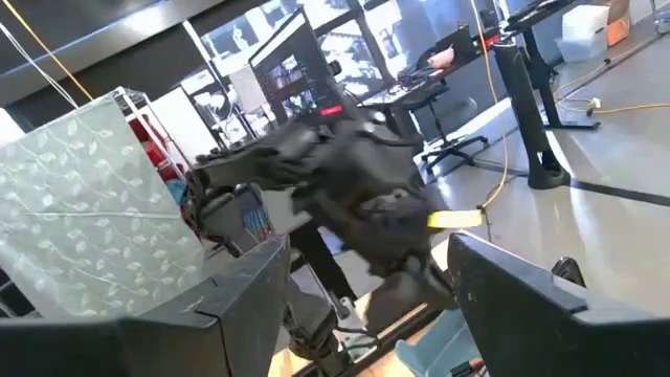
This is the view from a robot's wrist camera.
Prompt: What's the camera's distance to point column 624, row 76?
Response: I'd say 313.0 centimetres.

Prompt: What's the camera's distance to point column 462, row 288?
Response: I'd say 9.6 centimetres.

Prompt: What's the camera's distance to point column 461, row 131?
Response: I'd say 358.1 centimetres.

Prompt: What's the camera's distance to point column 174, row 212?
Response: I'd say 198.5 centimetres.

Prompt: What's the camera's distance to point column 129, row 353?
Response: I'd say 3.7 centimetres.

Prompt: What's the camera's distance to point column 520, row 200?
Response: I'd say 224.8 centimetres.

